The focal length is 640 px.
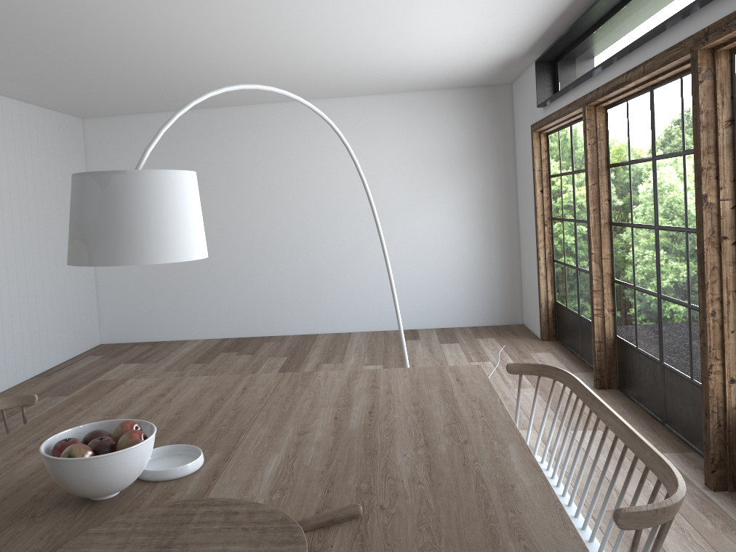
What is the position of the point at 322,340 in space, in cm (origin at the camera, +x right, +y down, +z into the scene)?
(-53, 75, 754)

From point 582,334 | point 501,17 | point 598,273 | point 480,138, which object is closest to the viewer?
point 501,17

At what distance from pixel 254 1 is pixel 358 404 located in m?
2.68

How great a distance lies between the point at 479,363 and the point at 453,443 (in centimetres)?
408

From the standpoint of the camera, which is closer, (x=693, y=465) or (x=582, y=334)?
(x=693, y=465)

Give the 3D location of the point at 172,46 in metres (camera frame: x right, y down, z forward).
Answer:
(-1.51, -1.76, 4.76)

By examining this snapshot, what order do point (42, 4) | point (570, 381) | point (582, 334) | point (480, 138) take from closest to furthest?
point (570, 381) < point (42, 4) < point (582, 334) < point (480, 138)

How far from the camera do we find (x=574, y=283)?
19.9 ft

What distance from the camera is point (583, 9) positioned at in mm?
4664

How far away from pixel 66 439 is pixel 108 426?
0.54 feet

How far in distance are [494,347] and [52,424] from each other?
16.2 feet

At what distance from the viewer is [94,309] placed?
7.89 meters

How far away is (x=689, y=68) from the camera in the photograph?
3.54 metres

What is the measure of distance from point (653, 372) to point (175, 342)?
17.9 ft

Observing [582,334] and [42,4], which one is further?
[582,334]

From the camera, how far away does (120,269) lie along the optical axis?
26.0ft

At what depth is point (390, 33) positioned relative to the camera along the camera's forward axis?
491 centimetres

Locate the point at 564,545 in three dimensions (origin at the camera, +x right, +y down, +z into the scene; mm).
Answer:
(432, 591, 1474)

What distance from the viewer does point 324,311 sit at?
311 inches

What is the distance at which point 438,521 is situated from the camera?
160 cm

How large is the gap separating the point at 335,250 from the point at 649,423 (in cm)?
430

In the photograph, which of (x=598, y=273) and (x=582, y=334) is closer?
(x=598, y=273)

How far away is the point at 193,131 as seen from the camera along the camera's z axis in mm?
7691
